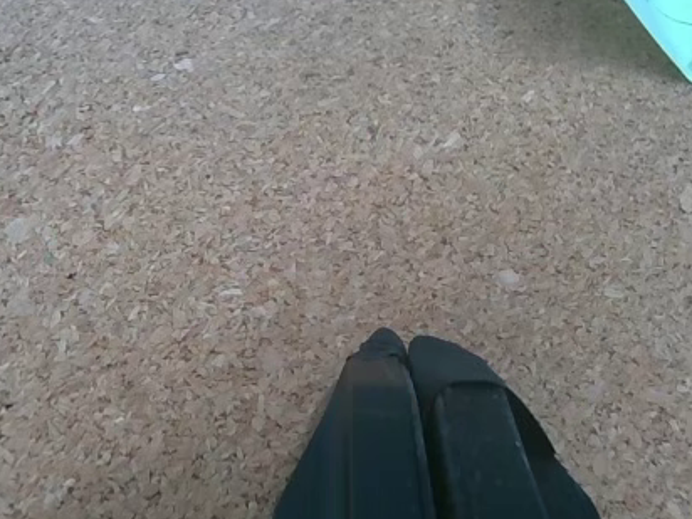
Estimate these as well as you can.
> Figure out whether the point at [360, 148] or the point at [459, 313] is nearer the camera.
point at [459, 313]
> depth check: the point at [195, 346] beyond the point at [597, 99]? Reply YES or NO.
NO
> quick q: the point at [571, 110] under 10 in from the cam? Reply YES or NO.
YES
> Depth estimate for the point at [17, 462], please. Report lengths in inches.
3.6
> What is the depth value of the point at [106, 313] (inches)?
4.2
